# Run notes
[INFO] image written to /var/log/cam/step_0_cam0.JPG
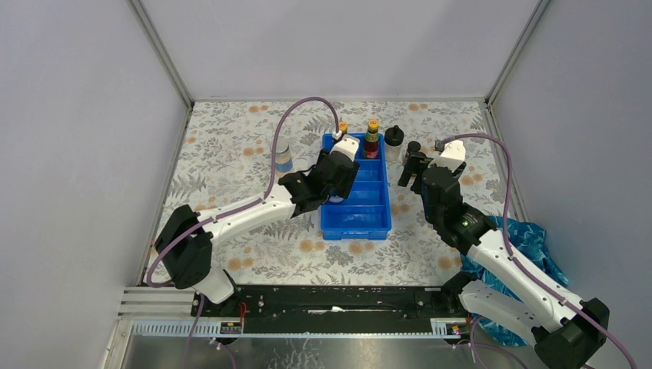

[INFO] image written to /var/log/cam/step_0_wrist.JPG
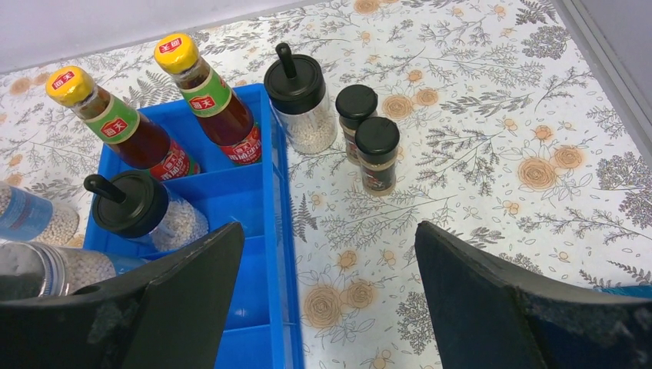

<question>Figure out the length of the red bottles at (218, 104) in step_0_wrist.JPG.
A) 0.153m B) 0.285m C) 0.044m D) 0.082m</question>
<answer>A) 0.153m</answer>
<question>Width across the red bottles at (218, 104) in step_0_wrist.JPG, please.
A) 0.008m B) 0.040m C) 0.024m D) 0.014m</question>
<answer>B) 0.040m</answer>
